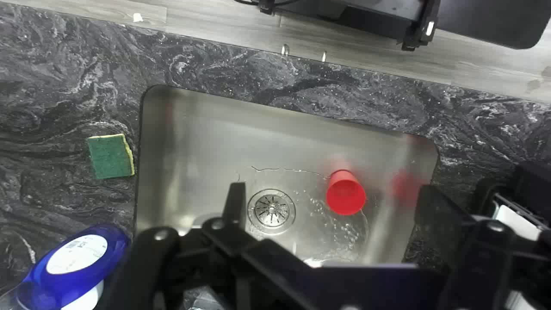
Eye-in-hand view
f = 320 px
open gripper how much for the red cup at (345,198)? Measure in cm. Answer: About 7.9 centimetres across.
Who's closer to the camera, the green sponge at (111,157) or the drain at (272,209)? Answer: It's the green sponge.
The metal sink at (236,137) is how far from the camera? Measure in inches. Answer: About 27.6 inches from the camera.
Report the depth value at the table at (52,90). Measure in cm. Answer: Roughly 56.5 centimetres from the viewpoint.
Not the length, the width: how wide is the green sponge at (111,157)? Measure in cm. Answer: Around 8.2 centimetres, I'd say.
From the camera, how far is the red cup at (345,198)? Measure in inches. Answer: 25.0 inches or so.
